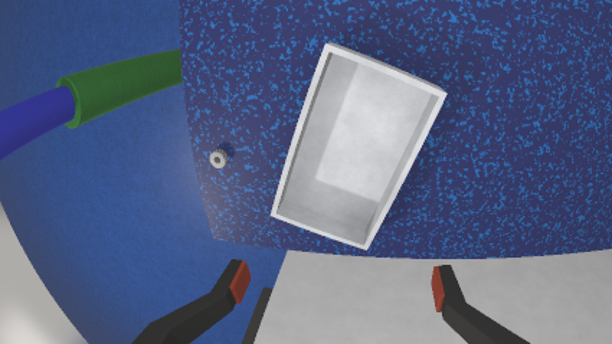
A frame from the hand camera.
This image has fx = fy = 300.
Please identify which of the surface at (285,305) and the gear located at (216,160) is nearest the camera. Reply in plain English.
Checking the surface at (285,305) against the gear located at (216,160), the one with less depth is the gear located at (216,160).

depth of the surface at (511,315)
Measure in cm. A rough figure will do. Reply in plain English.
Relative to the camera, the surface at (511,315) sits at a depth of 60 centimetres.

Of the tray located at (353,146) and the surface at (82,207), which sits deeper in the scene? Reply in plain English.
Of the pair the tray located at (353,146) and the surface at (82,207), the one farther out is the surface at (82,207).

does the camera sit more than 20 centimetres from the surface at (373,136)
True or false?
true

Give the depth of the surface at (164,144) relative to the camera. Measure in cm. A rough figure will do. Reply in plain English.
The camera sees the surface at (164,144) at a depth of 140 centimetres.

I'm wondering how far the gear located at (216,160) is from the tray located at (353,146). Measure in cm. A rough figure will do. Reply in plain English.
Straight-line distance, the tray located at (353,146) to the gear located at (216,160): 18 centimetres.

